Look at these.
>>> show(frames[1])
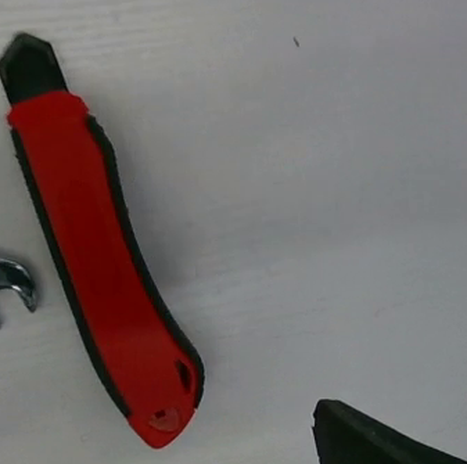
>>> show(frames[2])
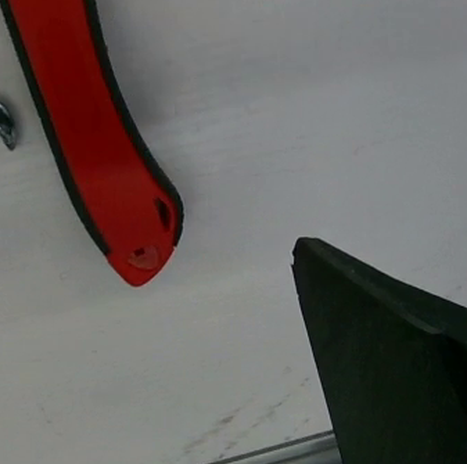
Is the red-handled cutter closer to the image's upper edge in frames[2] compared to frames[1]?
yes
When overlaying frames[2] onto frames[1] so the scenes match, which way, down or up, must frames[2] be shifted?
down
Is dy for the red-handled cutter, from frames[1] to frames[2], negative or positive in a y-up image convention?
positive
